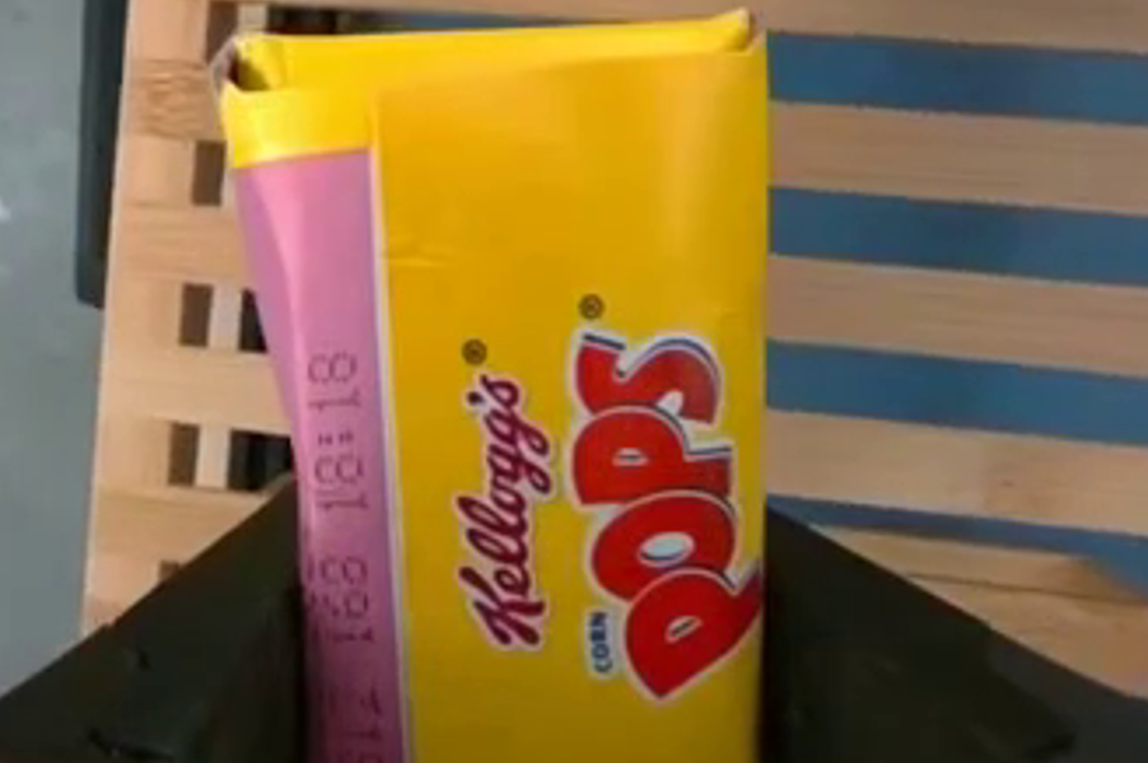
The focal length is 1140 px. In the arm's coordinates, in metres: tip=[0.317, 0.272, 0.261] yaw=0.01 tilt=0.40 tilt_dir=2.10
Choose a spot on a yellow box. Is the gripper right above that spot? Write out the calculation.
Yellow box: at (526, 428)
Spot straight below the gripper: (517, 530)
Offset right in the image ≈ 0.004 m
Offset up in the image ≈ 0.013 m
Image right, in the arm's axes = (cos(yaw), sin(yaw)) = (cos(0.01), sin(0.01)) = (1.000, 0.010)
Image up, in the arm's axes = (-sin(yaw), cos(yaw)) = (-0.010, 1.000)
Move = offset right × image right + offset up × image up = 0.004 × (1.000, 0.010) + 0.013 × (-0.010, 1.000) = (0.004, 0.013) m
New position = tip + move = (0.317, 0.272) + (0.004, 0.013) = (0.321, 0.285) m
Length of the move = √(0.004² + 0.013²) = 0.014 m
Lined up (within 0.02 m)? 0.014 < 0.02, so yes
